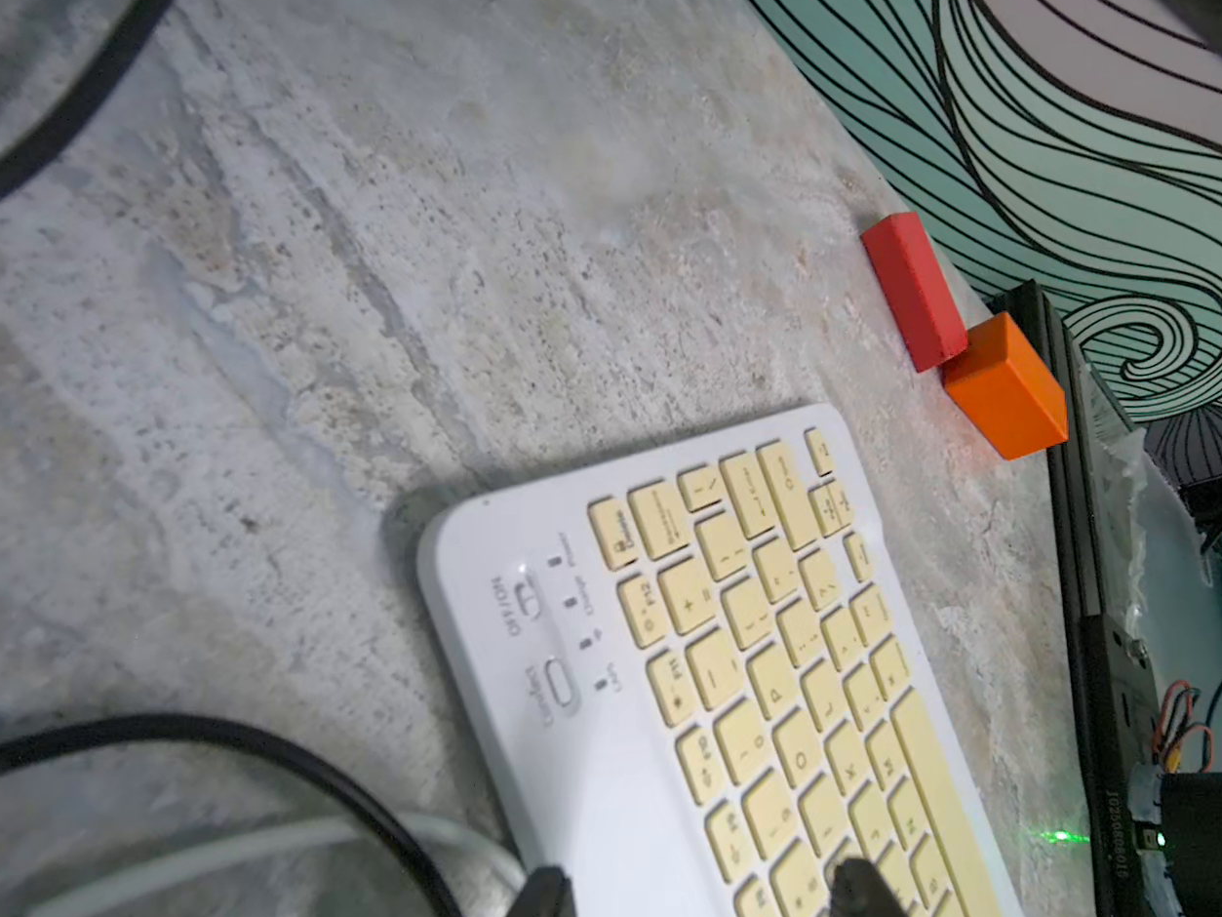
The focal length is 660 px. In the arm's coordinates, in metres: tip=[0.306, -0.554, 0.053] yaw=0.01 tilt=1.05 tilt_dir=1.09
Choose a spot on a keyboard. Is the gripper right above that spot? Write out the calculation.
Keyboard: at (595, 793)
Going straight down, the gripper lands at: (586, 877)
Gap right in the picture ~ 0.001 m
Gap up in the picture ~ 0.013 m
Picture right, in the arm's axes = (cos(yaw), sin(yaw)) = (cos(0.01), sin(0.01)) = (1.000, 0.010)
Picture up, in the arm's axes = (-sin(yaw), cos(yaw)) = (-0.010, 1.000)
Move = gap right * picture right + gap up * picture up = 0.001 * (1.000, 0.010) + 0.013 * (-0.010, 1.000) = (0.001, 0.013) m
Target = tip + move = (0.306, -0.554) + (0.001, 0.013) = (0.307, -0.541) m
Distance to move = sqrt(0.001**2 + 0.013**2) = 0.013 m
Lined up (within 0.02 m)? 0.013 < 0.02, so yes
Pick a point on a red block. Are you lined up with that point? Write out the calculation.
Red block: at (912, 287)
Going straight down, the gripper lands at: (586, 877)
Gap right in the picture ~ 0.135 m
Gap up in the picture ~ 0.196 m
Picture right, in the arm's axes = (cos(yaw), sin(yaw)) = (cos(0.01), sin(0.01)) = (1.000, 0.010)
Picture up, in the arm's axes = (-sin(yaw), cos(yaw)) = (-0.010, 1.000)
Move = gap right * picture right + gap up * picture up = 0.135 * (1.000, 0.010) + 0.196 * (-0.010, 1.000) = (0.133, 0.197) m
Target = tip + move = (0.306, -0.554) + (0.133, 0.197) = (0.439, -0.357) m
Distance to move = sqrt(0.133**2 + 0.197**2) = 0.238 m
Lined up (within 0.02 m)? 0.238 >= 0.02, so no
